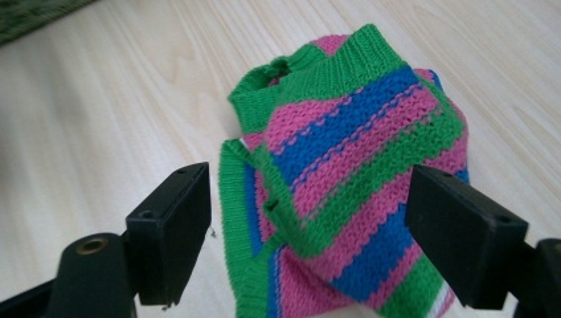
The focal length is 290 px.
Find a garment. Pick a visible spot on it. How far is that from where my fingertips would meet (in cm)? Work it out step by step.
Where the fingertips would meet: at (302, 175), depth ≈ 11.2 cm
Garment: at (344, 172), depth ≈ 11.9 cm
Forward = object depth - fingertip depth = 11.9 - 11.2 = 0.7 cm
Right of the fingertips ≈ 1.8 cm
Down from the fingertips ≈ -0.1 cm
Distance = √(forward² + right² + down²) = √(0.7² + 1.8² + (-0.1)²) = 1.9 cm
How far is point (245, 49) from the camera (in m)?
0.215
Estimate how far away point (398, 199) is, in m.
0.127
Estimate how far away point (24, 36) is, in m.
0.236
